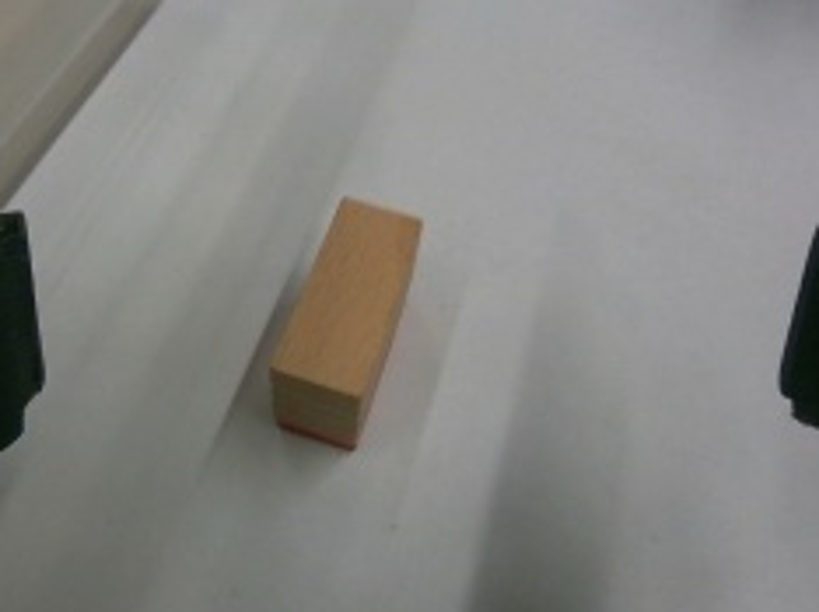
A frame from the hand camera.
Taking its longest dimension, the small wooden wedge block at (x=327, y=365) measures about 4.0cm.
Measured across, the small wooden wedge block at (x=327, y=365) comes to 1.5cm.
